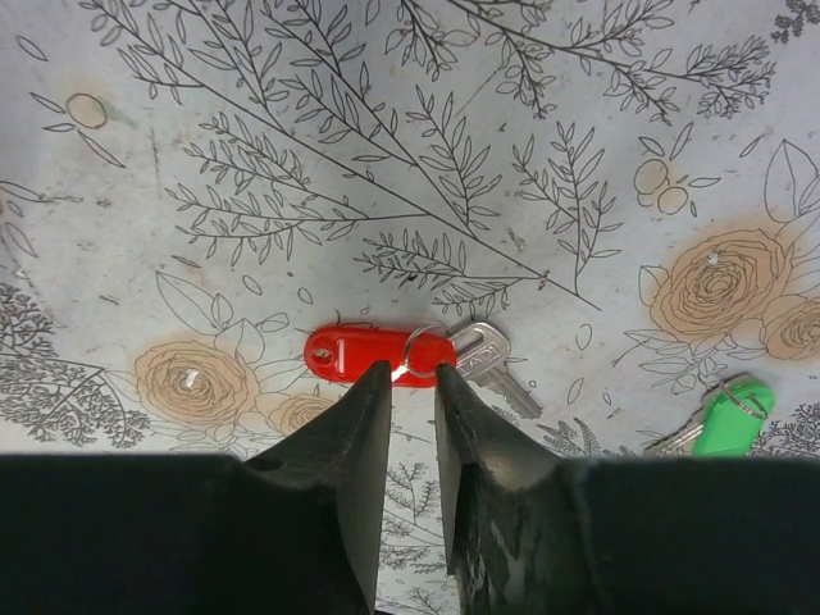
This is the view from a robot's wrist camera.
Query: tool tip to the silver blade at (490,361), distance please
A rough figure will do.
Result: 3 centimetres
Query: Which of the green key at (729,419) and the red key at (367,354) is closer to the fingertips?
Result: The red key
